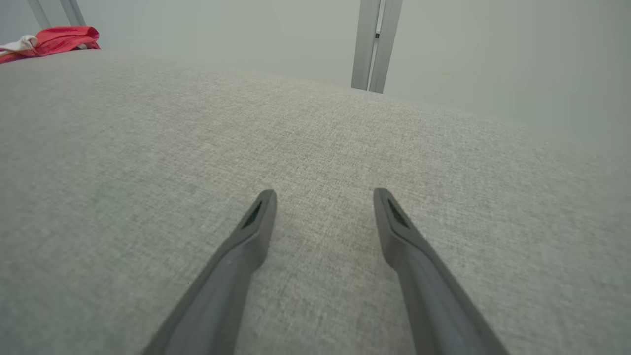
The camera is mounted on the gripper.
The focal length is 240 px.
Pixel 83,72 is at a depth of 25.9 cm.
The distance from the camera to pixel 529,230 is 10.9 cm.
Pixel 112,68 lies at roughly 26.9 cm from the camera.
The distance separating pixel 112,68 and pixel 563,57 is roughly 66.2 cm.
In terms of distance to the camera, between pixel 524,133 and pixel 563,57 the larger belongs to pixel 563,57.
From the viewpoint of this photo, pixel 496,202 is 12.1 cm away.
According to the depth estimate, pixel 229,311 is 6.6 cm from the camera.
